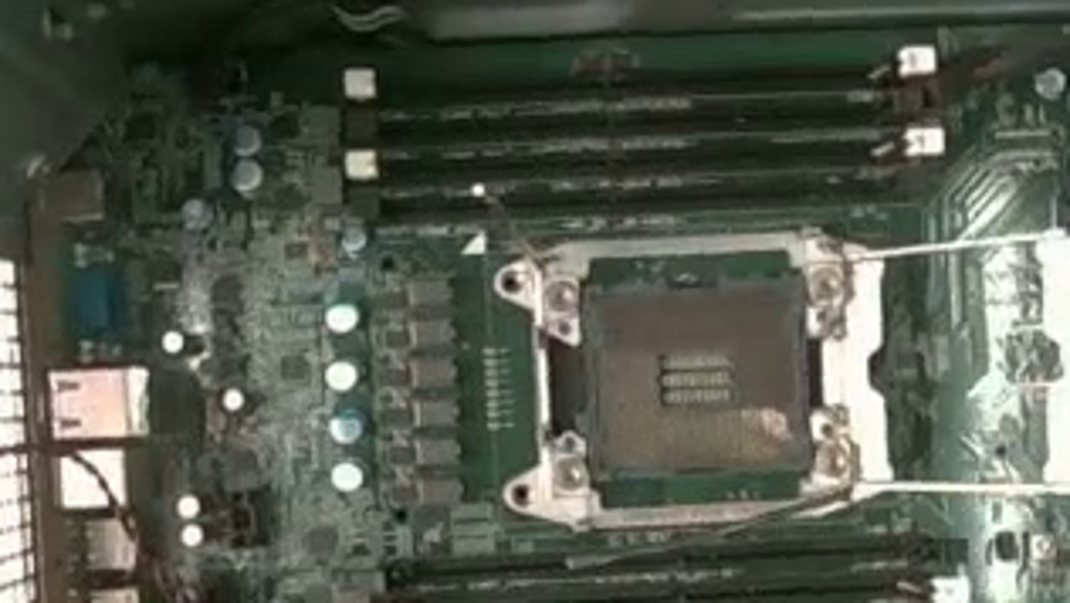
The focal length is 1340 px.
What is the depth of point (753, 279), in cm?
35.5
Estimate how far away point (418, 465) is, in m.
0.353
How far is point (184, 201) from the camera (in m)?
0.353
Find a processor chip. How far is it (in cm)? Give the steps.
Location: (695, 370)
Edge pixels: (587, 386), (807, 375)
Size in the image = sqrt((807 - 587)^2 + (386 - 375)^2) = 220 px
Real size ≈ 5.8 cm
Depth = focal length * real size / size in the image = 1340 * 5.8 / 220 = 35.3 cm
